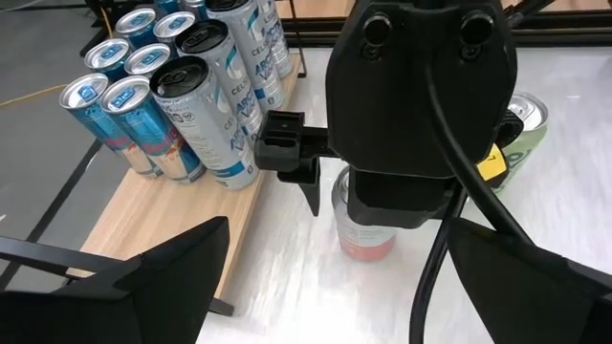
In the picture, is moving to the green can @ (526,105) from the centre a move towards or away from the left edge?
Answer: Away from.
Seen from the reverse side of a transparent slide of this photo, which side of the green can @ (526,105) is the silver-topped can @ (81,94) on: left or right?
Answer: Right.
